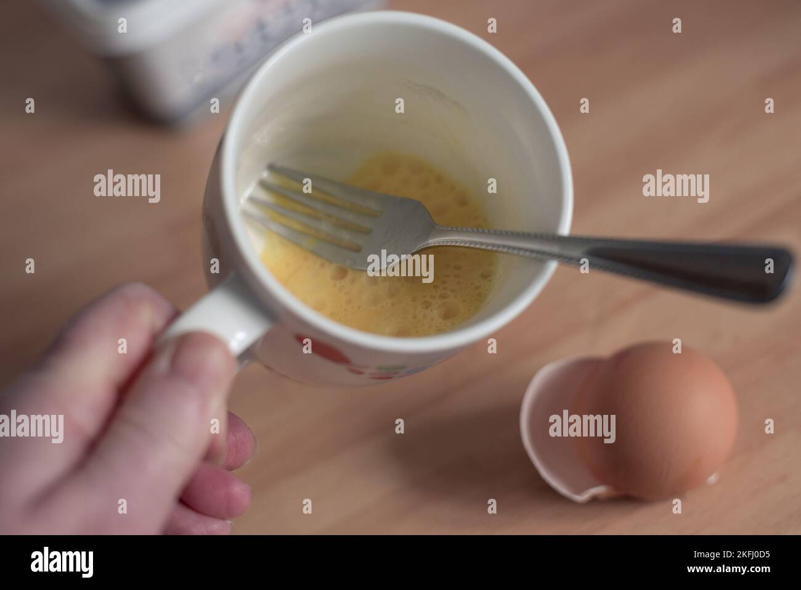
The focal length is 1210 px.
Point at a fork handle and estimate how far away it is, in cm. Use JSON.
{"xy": [646, 259], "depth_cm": 30.3}
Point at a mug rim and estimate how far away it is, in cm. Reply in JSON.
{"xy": [318, 318], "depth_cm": 30.6}
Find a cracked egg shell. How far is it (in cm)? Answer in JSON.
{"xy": [645, 429], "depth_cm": 39.5}
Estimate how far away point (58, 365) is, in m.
0.33
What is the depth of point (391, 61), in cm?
36.1
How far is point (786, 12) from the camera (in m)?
0.51
